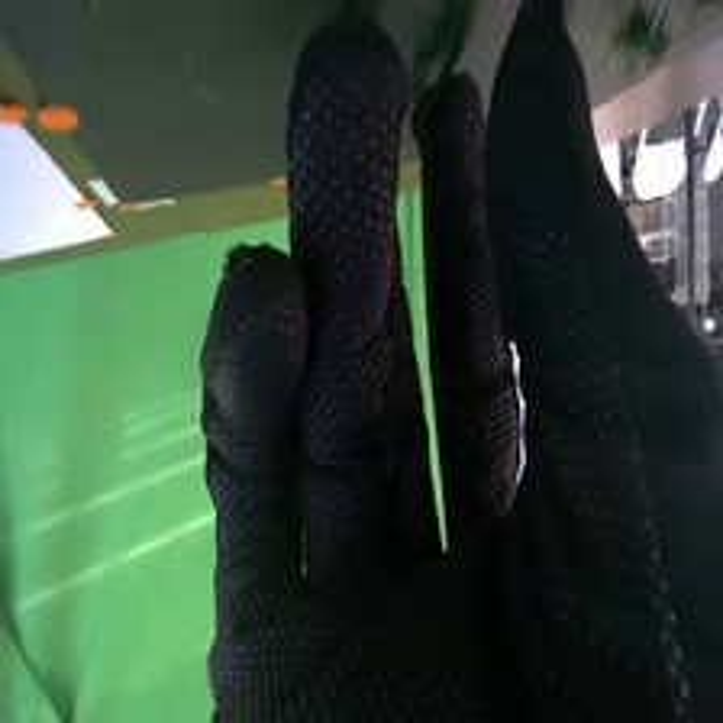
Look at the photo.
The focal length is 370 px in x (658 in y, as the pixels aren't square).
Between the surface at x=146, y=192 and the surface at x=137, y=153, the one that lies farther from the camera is the surface at x=146, y=192.
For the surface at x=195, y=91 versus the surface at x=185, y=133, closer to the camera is the surface at x=195, y=91.
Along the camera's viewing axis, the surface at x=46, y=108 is 141 millimeters out.
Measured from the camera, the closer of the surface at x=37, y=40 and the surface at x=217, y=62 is the surface at x=37, y=40.
